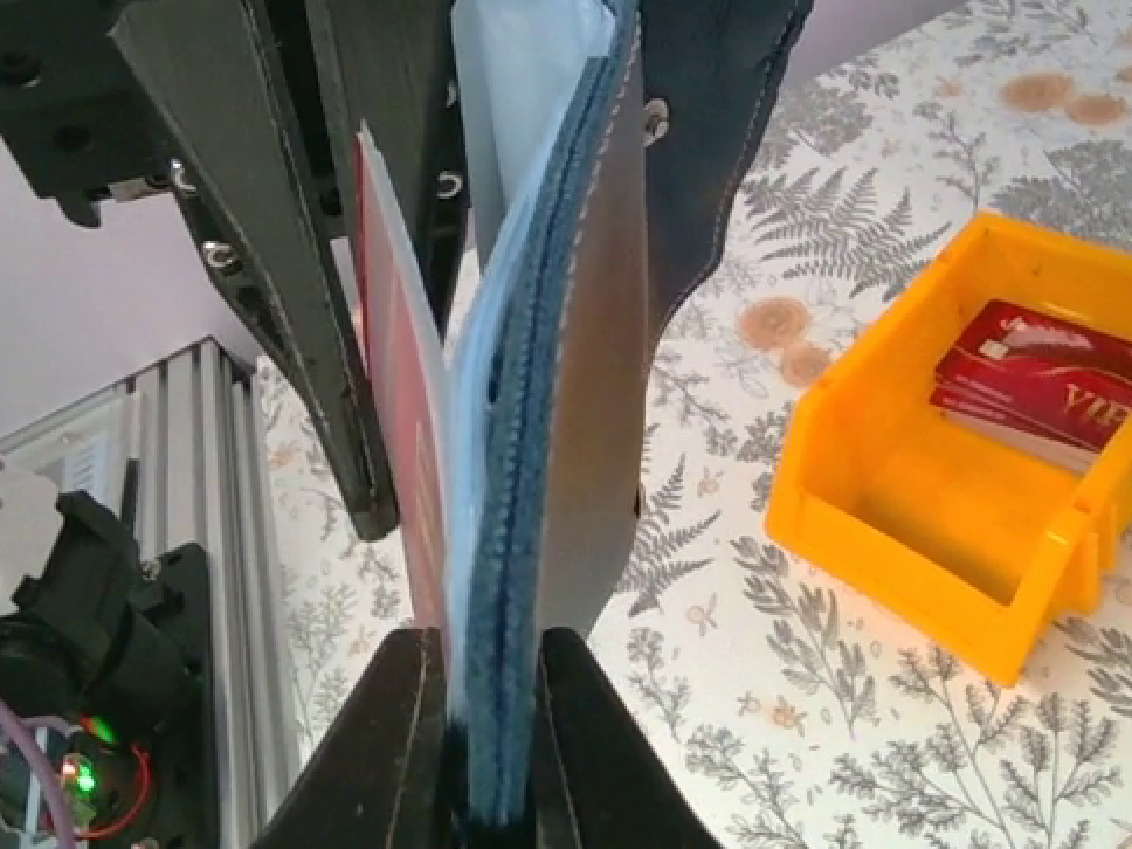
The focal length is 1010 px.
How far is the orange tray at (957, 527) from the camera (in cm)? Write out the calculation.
Physical size ~ 18.1 cm
Edge pixels: (889, 608), (1116, 253)
Size in pixels = sqrt((1116 - 889)**2 + (608 - 253)**2) = 421 px
Depth = focal length * physical size / size in pixels = 1010 * 18.1 / 421 = 43.4 cm
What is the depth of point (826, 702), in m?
0.425
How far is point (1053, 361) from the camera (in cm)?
45.3
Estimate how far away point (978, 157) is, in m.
0.611
